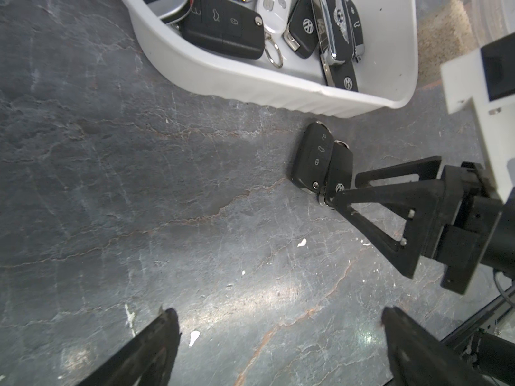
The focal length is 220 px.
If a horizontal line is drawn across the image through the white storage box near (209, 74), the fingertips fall below it.
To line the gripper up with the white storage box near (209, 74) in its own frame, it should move 40 mm left and 90 mm up.
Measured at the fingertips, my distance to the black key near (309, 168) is 134 mm.
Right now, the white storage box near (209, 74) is 123 mm from the gripper tips.
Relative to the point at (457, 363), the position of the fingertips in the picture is higher.
